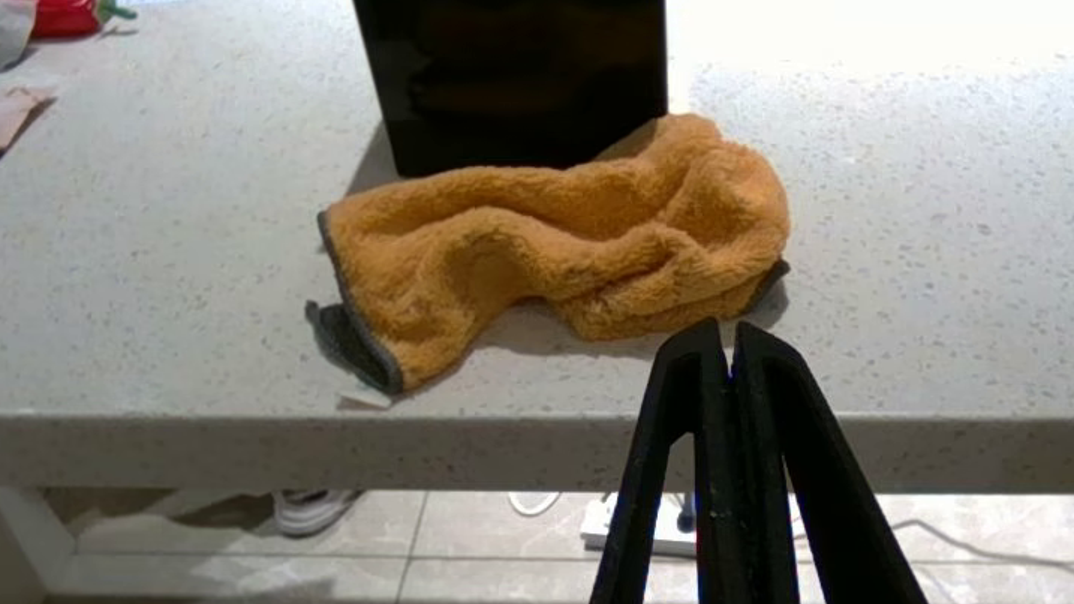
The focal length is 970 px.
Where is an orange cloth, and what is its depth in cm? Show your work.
Pixel: (638, 236)
Endpoints: (311, 311), (783, 195)
Size in pixels = √((783 − 311)² + (311 − 195)²) = 486 px
Actual size ≈ 18.4 cm
Depth = focal length × actual size ÷ size in pixels = 970 × 18.4 ÷ 486 = 36.7 cm
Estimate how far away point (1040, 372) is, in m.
0.342
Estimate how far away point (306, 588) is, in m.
1.286
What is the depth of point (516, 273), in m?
0.355
